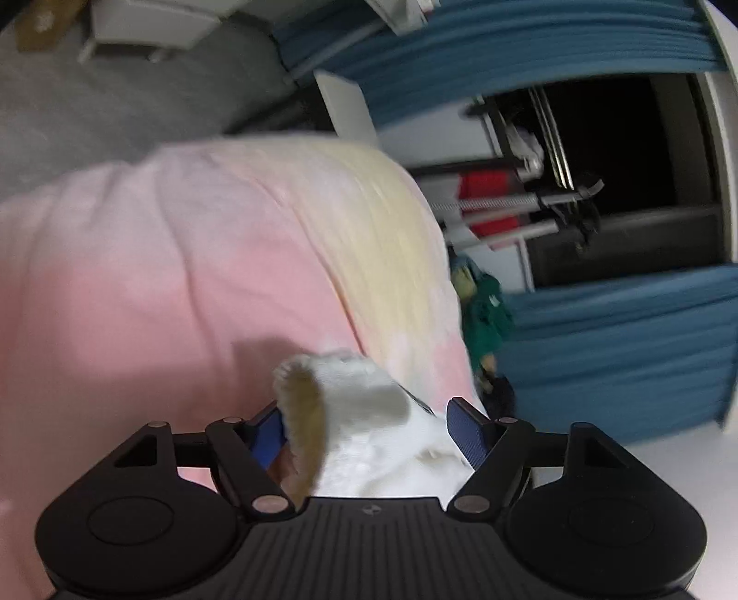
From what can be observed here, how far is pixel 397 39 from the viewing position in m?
1.272

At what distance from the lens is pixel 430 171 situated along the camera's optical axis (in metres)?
0.955

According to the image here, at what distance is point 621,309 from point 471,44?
1.601 meters

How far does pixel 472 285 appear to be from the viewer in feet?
5.205

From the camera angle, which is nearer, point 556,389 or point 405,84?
point 405,84

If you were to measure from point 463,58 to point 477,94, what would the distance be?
0.664 ft

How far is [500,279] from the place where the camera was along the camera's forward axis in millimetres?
1828

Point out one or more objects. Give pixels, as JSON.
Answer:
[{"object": "bunched white garment", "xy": [364, 415]}]

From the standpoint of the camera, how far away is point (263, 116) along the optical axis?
1015mm

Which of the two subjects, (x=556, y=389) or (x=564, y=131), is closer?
(x=564, y=131)

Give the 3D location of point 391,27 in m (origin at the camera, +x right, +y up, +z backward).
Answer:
(0.088, 1.365, -1.158)

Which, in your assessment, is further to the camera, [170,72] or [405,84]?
[405,84]

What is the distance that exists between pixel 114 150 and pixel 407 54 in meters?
1.387

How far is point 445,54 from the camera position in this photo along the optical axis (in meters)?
1.270

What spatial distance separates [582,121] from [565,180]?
0.442 metres

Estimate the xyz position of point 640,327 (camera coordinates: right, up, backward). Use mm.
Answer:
(1573, -26, -1569)

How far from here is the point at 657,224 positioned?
1450 mm

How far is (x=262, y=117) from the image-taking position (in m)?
1.021
